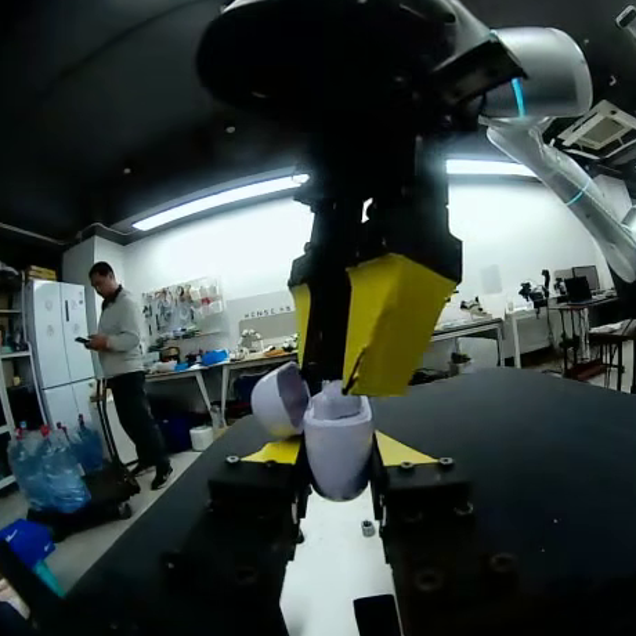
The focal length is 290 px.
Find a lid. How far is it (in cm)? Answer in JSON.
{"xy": [279, 398], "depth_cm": 8.7}
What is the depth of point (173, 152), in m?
2.550
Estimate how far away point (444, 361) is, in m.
3.012
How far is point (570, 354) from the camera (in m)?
2.517
